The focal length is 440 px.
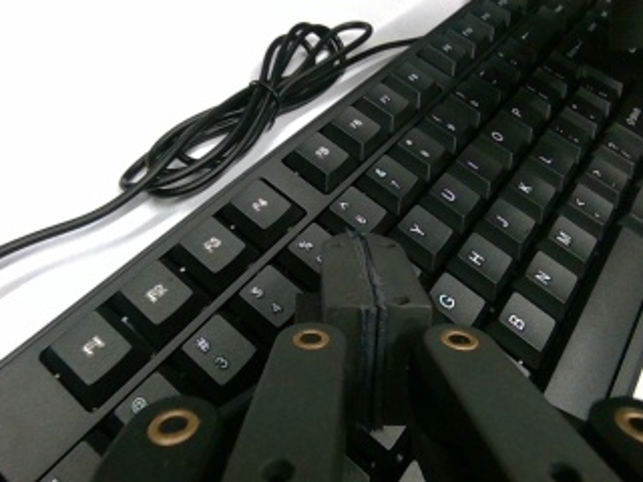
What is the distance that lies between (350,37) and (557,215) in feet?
0.43

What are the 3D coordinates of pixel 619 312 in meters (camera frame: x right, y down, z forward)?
(0.089, 0.021, 0.130)

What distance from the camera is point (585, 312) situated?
0.13 m

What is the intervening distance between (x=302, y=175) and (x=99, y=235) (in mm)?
68

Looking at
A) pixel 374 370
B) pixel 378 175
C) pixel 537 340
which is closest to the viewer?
pixel 374 370

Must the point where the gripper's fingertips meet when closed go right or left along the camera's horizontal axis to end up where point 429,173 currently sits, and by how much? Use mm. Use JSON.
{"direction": "right", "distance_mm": 26}

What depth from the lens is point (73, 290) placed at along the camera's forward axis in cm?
12.7

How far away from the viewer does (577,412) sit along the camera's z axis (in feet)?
0.35

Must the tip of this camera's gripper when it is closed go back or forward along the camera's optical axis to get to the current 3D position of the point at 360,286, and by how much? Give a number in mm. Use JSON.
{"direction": "back", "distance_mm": 31}

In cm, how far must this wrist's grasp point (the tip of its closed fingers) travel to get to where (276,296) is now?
2.3

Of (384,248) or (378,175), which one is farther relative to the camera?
(378,175)

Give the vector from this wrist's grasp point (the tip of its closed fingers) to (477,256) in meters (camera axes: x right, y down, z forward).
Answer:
(0.037, -0.002, 0.017)

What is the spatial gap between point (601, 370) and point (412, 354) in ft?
0.26

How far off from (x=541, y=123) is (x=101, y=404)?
0.572 ft

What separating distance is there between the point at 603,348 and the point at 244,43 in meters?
0.19

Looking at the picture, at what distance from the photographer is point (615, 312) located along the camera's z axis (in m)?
0.13

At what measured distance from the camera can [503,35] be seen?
0.20m

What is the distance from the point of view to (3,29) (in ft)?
0.60

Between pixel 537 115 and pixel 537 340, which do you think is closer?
pixel 537 340

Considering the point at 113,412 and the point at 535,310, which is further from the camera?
the point at 535,310

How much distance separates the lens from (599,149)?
167 millimetres

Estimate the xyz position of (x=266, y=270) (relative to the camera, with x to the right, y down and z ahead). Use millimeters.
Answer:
(-15, 8, 116)

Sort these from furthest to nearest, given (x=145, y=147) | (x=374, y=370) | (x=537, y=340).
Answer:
(x=145, y=147) → (x=537, y=340) → (x=374, y=370)

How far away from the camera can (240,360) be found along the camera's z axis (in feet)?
0.34

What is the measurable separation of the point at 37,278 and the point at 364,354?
0.346 feet

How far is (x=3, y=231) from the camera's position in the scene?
0.440 ft

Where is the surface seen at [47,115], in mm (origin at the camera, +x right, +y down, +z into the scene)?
(-103, -47, 162)
